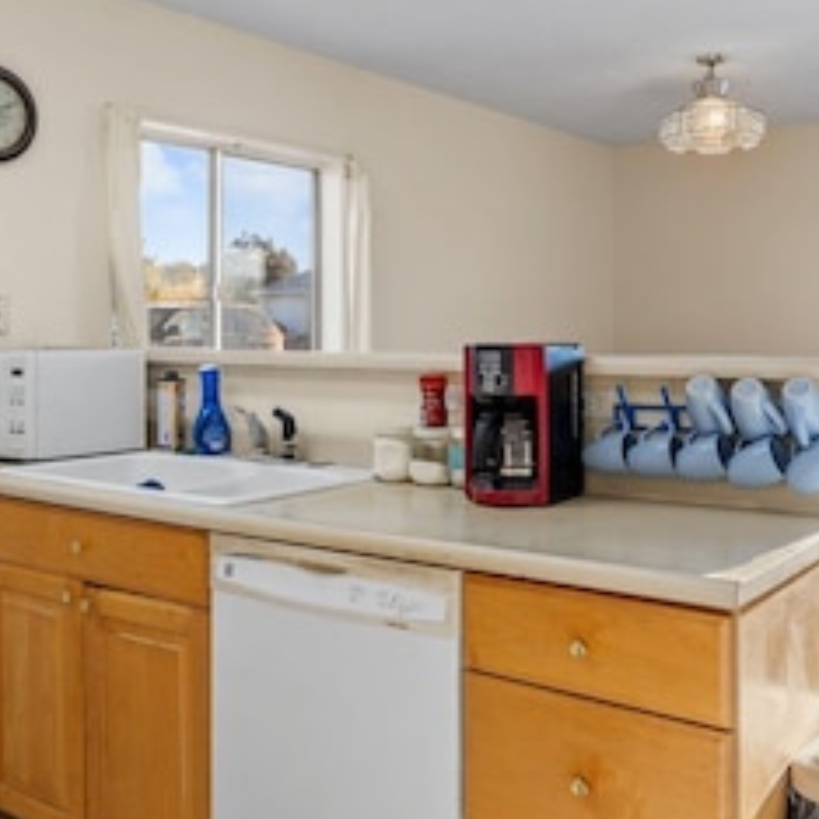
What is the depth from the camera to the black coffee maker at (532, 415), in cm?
207.0
